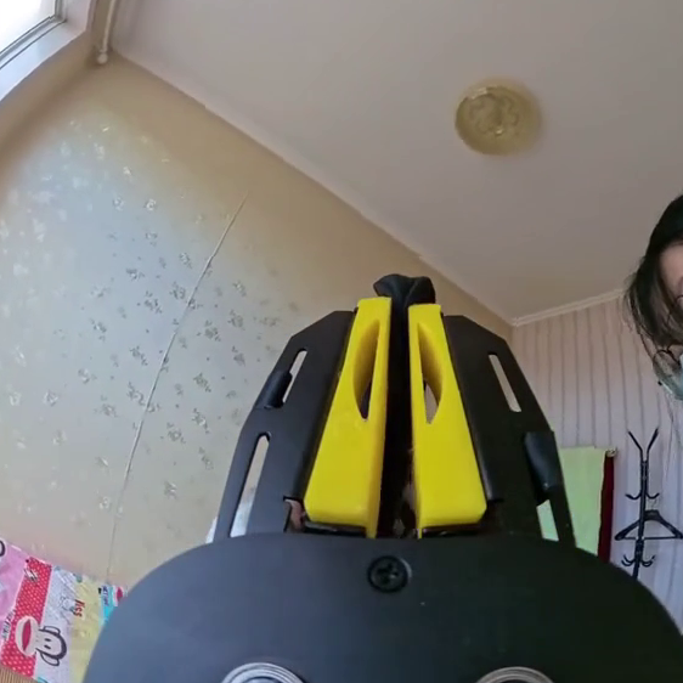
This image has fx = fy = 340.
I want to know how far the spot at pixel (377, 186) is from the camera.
210.9 cm
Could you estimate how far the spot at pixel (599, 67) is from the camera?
96.7 cm
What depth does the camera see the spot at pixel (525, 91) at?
124.5 cm
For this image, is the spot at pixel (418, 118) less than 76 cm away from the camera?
nope
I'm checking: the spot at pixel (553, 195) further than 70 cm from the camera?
yep
